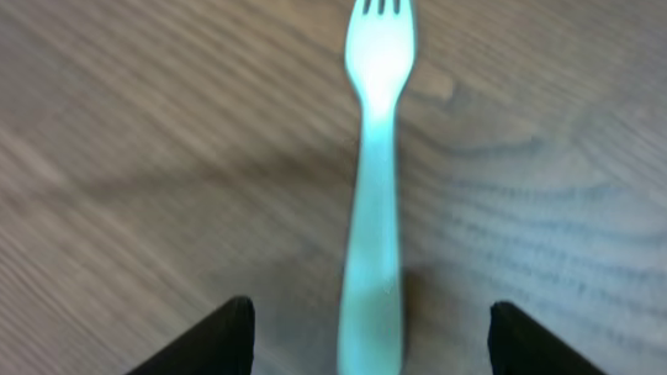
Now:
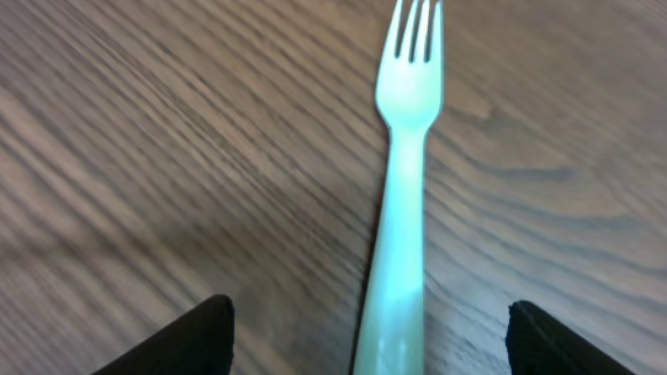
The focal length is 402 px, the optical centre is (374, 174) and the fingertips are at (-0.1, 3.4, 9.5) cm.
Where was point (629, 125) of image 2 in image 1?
[613, 78]
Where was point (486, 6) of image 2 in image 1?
out of view
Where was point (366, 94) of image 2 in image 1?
[326, 90]
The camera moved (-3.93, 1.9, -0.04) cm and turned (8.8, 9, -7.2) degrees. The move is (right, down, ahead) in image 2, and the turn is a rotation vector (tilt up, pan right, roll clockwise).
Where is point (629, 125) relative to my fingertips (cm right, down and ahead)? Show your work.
Match in image 1: (613, 78)
Lens distortion: small
Without the rotation = (613, 78) rotated by (-8.8, -9, 7.2) degrees = (536, 170)
Shift in x = 536 − 629 = -93 px
Pixels from centre = 536 − 374 = 162 px
Depth = (focal length × move right − pixels from centre × move ahead) ÷ shift = (402 × (-3.93) − 162 × (-0.04)) ÷ (-93) = (-1579.86 − (-6.48)) ÷ (-93) = -1573.38 ÷ (-93) = 16.9 cm
Right of the camera = (x − centre x) × depth ÷ focal length = (629 − 374) × 16.9 ÷ 402 = 10.7 cm
Down from the camera = (y − centre y) × depth ÷ focal length = (125 − 174) × 16.9 ÷ 402 = -2.1 cm
From the fingertips = (right, down, depth) − fingertips = (10.7, -2.1, 16.9) − (-0.1, 3.4, 9.5) = (10.8, -5.5, 7.4) cm
Between the fingers? no
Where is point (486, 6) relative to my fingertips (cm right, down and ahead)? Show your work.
Match in image 1: out of view, so can't triangulate
Estimated depth ≈ 18.2 cm
Right of the camera = (x − centre x) × depth ÷ focal length = (486 − 374) × 18.2 ÷ 402 = 5.1 cm
Down from the camera = (y − centre y) × depth ÷ focal length = (6 − 174) × 18.2 ÷ 402 = -7.6 cm
From the fingertips = (right, down, depth) − fingertips = (5.1, -7.6, 18.2) − (-0.1, 3.4, 9.5) = (5.2, -11.0, 8.7) cm
Between the fingers? no
